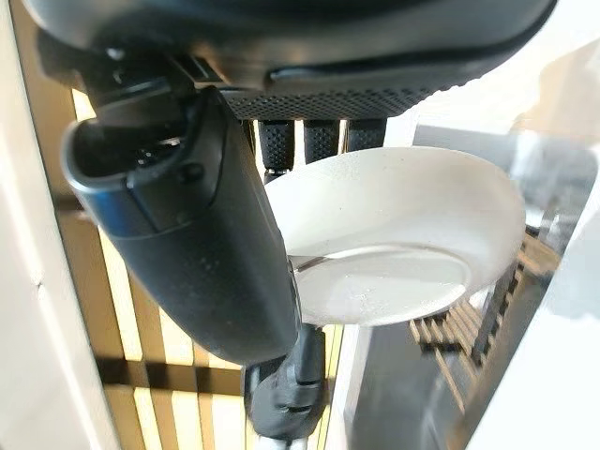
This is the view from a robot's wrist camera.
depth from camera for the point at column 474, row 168 The depth is 10.7 centimeters.
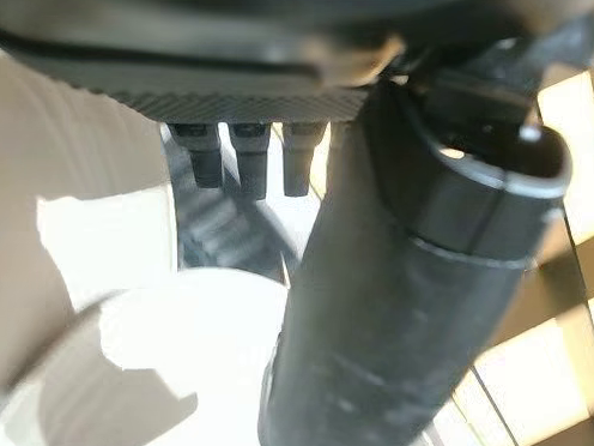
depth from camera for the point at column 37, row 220 The depth is 13.6 centimeters.
